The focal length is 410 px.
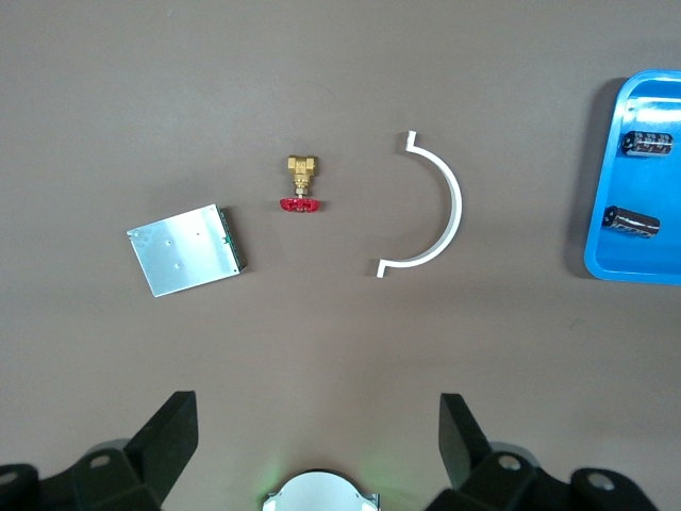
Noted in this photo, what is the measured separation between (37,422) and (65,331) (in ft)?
0.573

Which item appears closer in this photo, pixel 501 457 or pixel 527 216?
pixel 501 457

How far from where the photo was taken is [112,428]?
66.8 centimetres

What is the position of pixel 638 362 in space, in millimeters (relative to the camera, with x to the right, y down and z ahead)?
(442, 153, 612)

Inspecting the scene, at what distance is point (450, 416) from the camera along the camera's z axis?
0.442 ft

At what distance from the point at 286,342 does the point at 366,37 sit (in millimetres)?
435

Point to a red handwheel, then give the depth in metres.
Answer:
(300, 182), 0.541 metres

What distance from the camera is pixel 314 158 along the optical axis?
558 mm

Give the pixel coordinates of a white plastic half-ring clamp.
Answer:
[455,205]

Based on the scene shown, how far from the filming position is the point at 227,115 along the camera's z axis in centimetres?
55.0

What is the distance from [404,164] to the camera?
21.90 inches

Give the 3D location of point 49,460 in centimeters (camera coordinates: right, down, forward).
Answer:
(-49.4, 33.6, 68.6)

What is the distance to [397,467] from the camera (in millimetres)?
668

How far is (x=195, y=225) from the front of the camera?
1.795ft

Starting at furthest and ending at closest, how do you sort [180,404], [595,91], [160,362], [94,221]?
1. [160,362]
2. [94,221]
3. [595,91]
4. [180,404]

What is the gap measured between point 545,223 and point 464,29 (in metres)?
0.276

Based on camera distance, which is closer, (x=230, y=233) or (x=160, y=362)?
(x=230, y=233)

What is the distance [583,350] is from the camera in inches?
24.02

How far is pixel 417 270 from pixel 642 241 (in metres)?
0.312
